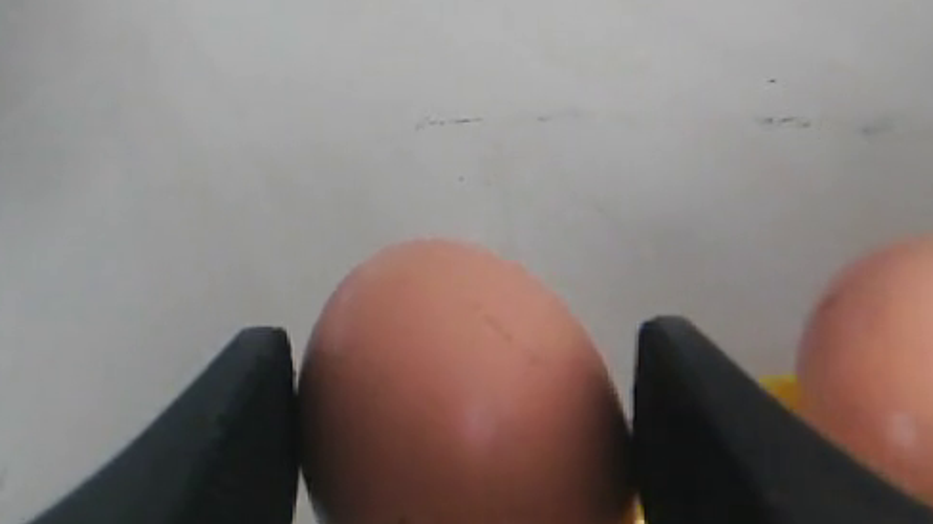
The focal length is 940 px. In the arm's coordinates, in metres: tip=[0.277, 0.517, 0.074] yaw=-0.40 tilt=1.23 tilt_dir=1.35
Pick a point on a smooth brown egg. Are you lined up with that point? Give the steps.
Smooth brown egg: pixel (454, 477)
Where the gripper would land if lowered vertically: (462, 395)
Error right in the picture ≈ 0.004 m
Error up in the picture ≈ -0.017 m
Picture right, in the arm's axes = (cos(yaw), sin(yaw)) = (cos(-0.40), sin(-0.40)) = (0.921, -0.389)
Picture up, in the arm's axes = (-sin(yaw), cos(yaw)) = (0.389, 0.921)
Move = error right × picture right + error up × picture up = 0.004 × (0.921, -0.389) + (-0.017) × (0.389, 0.921) = (-0.003, -0.017) m
Target = tip + move = (0.277, 0.517) + (-0.003, -0.017) = (0.274, 0.500) m
Distance to move = √((-0.003)² + (-0.017)²) = 0.017 m
Lined up (within 0.02 m)? 0.017 < 0.02, so yes
